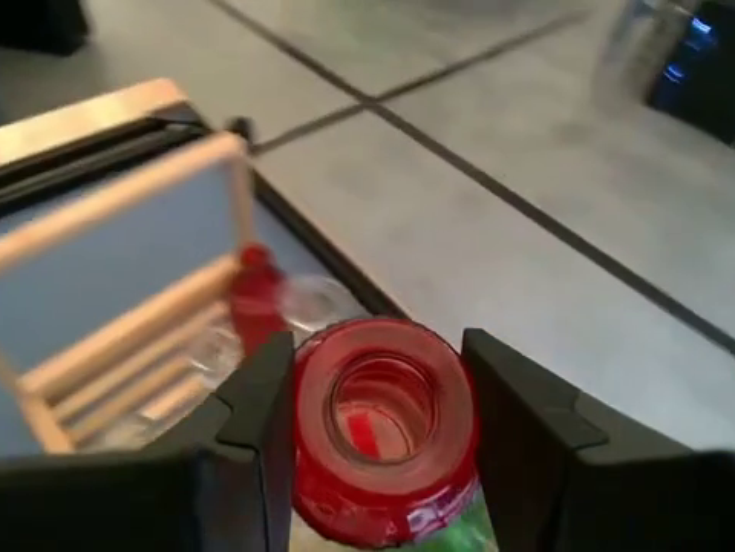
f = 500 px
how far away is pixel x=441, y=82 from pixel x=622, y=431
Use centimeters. 283.2 centimeters
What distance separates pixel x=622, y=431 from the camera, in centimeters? 6.8 centimeters
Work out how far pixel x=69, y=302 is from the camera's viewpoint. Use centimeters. 48.7 centimeters
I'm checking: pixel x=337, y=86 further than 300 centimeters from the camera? No
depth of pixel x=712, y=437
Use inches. 57.6 inches
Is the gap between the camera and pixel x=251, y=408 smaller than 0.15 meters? Yes
